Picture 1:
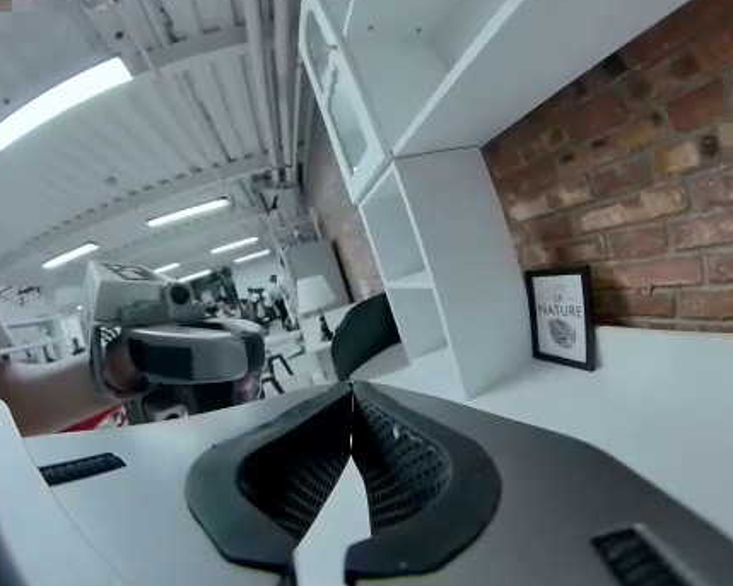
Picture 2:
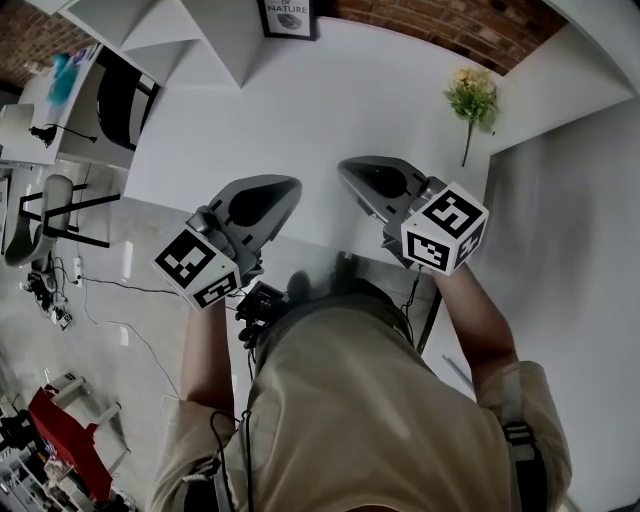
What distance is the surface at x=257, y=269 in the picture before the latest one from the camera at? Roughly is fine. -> 4096 millimeters or so.
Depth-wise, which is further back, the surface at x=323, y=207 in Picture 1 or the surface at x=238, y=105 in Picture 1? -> The surface at x=323, y=207 in Picture 1, it's more distant.
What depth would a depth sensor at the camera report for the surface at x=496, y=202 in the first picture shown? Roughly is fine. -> Around 508 millimeters.
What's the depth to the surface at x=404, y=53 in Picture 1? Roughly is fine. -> Somewhere near 445 millimeters.
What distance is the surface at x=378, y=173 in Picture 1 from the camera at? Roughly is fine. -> I'd say 512 millimeters.
